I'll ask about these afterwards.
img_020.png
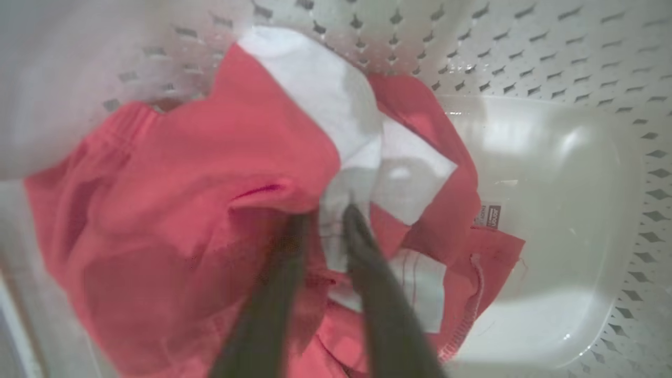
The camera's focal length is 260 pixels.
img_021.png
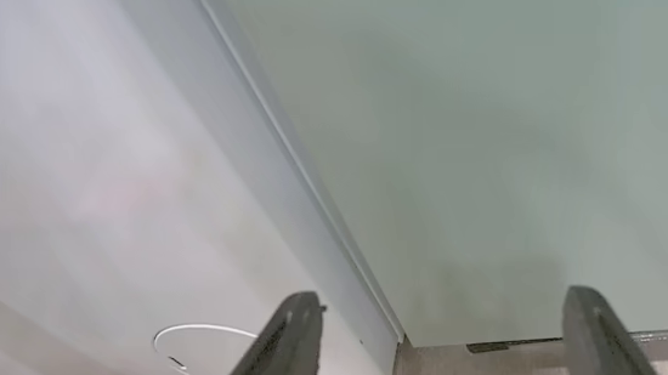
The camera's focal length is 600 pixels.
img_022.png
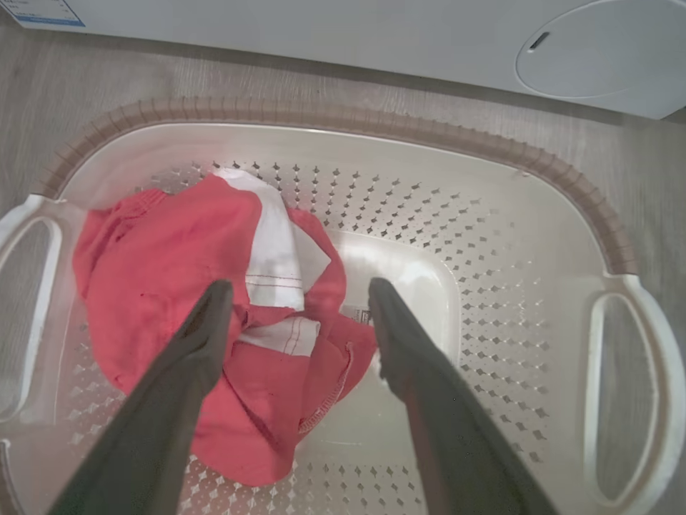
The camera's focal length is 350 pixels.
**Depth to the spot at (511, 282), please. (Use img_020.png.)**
Around 17.5 cm.

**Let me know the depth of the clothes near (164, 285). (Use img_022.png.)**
Around 18.8 cm.

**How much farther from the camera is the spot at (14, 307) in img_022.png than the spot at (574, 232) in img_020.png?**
14.5 cm.

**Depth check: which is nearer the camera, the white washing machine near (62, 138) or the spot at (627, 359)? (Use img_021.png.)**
The spot at (627, 359).

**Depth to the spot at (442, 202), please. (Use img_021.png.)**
Around 29.8 cm.

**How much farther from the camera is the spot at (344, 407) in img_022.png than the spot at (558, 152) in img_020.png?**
15.3 cm.

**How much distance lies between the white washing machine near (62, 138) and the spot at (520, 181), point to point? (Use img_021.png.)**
Around 22.1 cm.

